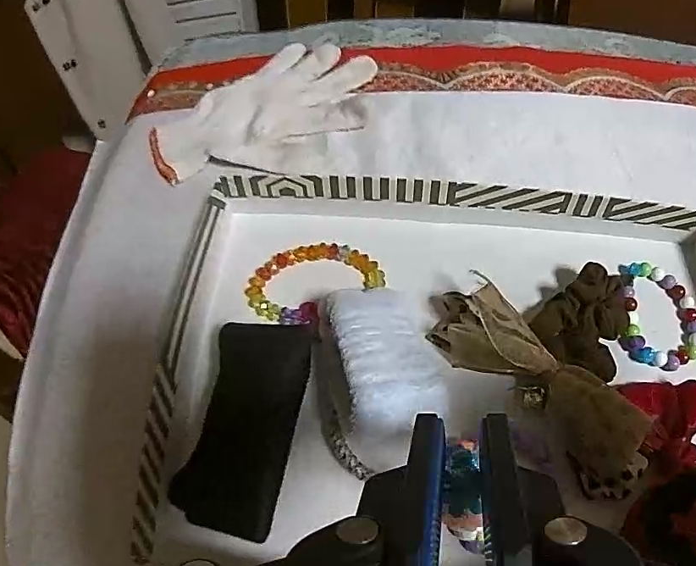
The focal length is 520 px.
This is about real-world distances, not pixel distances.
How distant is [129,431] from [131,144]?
240 mm

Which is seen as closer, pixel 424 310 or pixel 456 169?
pixel 424 310

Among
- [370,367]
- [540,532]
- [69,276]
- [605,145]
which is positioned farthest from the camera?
[605,145]

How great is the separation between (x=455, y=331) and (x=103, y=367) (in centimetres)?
21.3

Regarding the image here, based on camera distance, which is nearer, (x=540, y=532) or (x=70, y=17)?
(x=540, y=532)

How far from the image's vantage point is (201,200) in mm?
360

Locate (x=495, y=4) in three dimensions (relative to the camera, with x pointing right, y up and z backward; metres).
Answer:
(0.259, 0.543, -0.877)

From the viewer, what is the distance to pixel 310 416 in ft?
0.88

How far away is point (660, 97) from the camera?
0.41 meters

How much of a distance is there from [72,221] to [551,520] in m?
0.42

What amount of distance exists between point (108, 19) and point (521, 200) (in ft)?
2.44

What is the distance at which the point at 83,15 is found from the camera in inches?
26.75

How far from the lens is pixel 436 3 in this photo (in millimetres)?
878

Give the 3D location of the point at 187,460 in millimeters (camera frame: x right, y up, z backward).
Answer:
(-82, -85, -239)

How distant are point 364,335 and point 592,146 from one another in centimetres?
26.2

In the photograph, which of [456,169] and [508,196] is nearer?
[508,196]

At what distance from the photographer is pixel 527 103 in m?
0.40

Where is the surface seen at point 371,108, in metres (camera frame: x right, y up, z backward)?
(0.014, 0.133, -0.382)

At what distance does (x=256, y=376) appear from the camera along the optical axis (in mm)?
252

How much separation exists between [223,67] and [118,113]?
0.47 meters

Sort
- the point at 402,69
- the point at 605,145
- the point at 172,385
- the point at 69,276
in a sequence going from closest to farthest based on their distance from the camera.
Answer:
1. the point at 172,385
2. the point at 69,276
3. the point at 605,145
4. the point at 402,69

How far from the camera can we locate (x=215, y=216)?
1.031 feet

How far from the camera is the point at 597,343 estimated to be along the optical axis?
0.863ft
